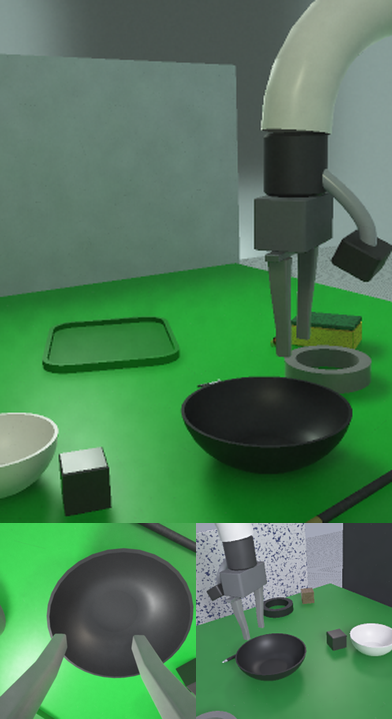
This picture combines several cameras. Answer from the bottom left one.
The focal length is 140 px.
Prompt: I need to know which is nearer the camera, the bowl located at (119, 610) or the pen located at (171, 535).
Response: the pen

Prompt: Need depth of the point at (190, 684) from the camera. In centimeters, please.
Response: 20.2 centimetres

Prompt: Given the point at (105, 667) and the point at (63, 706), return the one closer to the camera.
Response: the point at (105, 667)

